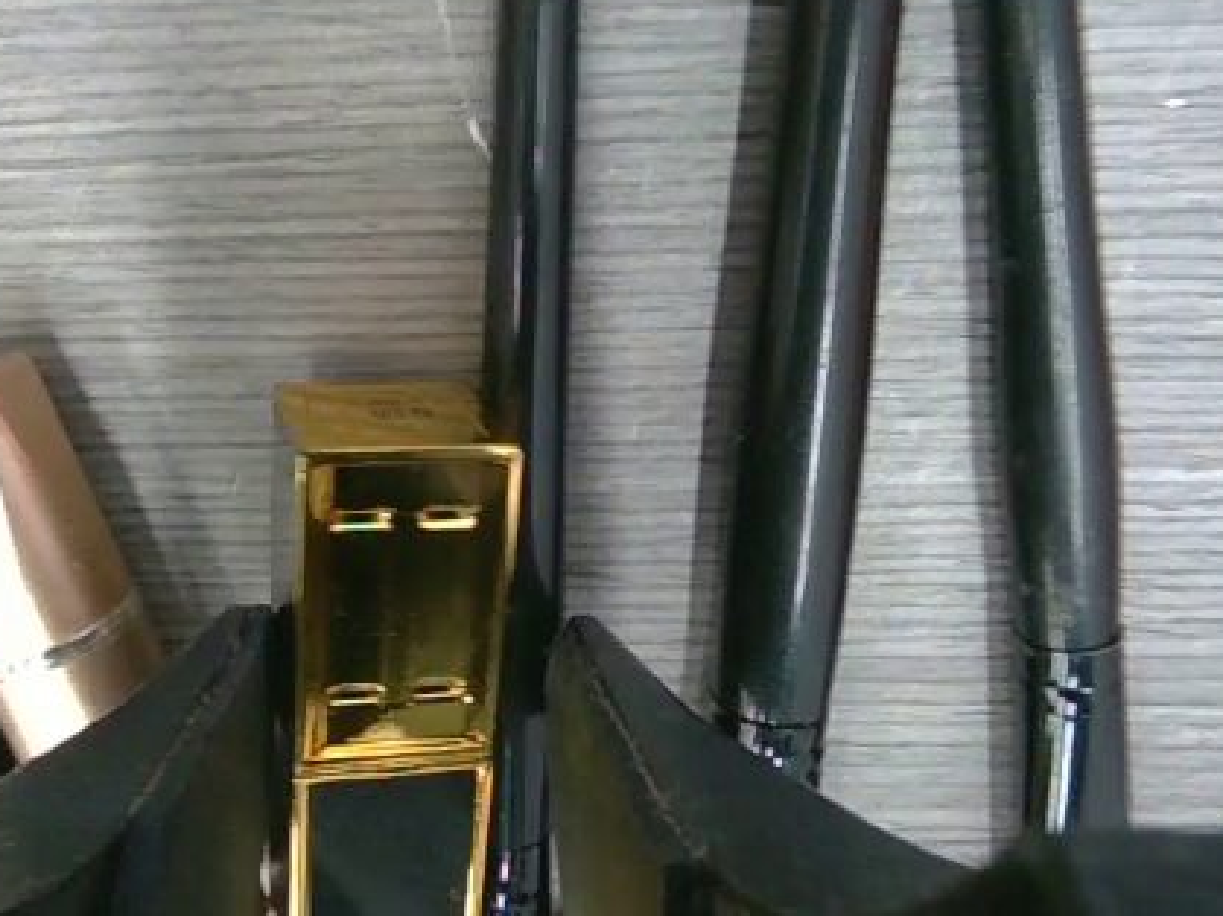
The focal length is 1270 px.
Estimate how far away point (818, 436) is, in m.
0.137
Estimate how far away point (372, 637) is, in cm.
13.7
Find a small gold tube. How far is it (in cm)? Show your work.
Pixel: (398, 485)
Edge pixels: (290, 705), (494, 705)
Span in pixels = 494 - 290 = 204 px
Actual span ≈ 2.3 cm
Distance = focal length × actual span / span in pixels = 1270 × 2.3 / 204 = 14.3 cm
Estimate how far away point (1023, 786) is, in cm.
15.8
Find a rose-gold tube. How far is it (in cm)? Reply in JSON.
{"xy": [21, 558], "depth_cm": 14.0}
